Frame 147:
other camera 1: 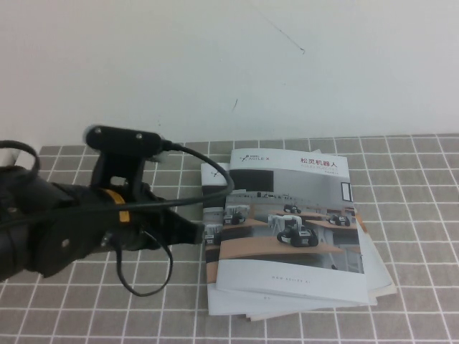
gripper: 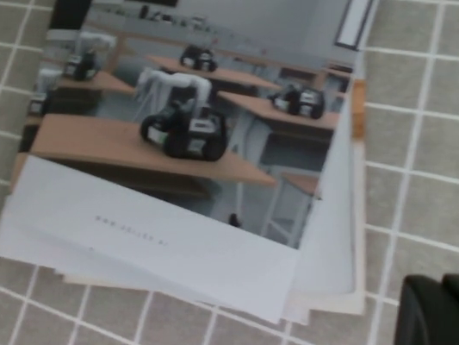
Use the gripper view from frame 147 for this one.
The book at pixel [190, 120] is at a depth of 37 cm.
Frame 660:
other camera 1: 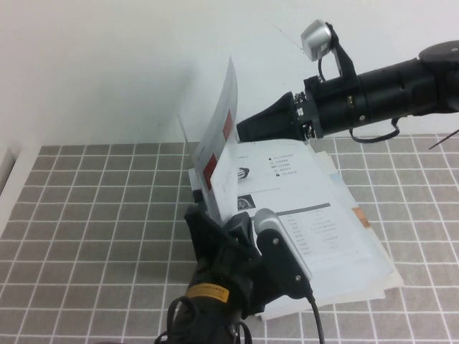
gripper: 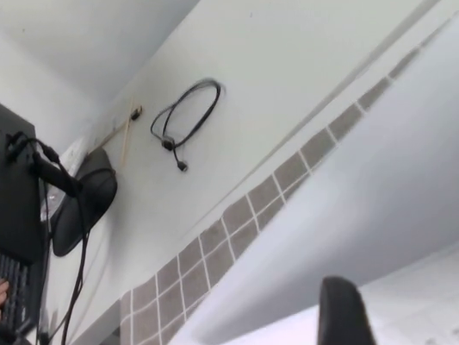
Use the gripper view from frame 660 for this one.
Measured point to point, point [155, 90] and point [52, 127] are 38 cm apart.
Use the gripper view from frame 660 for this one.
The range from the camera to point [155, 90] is 100 cm.
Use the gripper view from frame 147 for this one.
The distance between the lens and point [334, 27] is 36 cm.
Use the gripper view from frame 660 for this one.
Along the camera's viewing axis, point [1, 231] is 69 cm out.
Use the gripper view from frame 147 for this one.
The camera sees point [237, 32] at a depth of 38 cm.
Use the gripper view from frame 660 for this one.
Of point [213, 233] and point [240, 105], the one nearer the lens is point [213, 233].
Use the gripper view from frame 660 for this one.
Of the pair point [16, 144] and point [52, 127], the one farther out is point [52, 127].
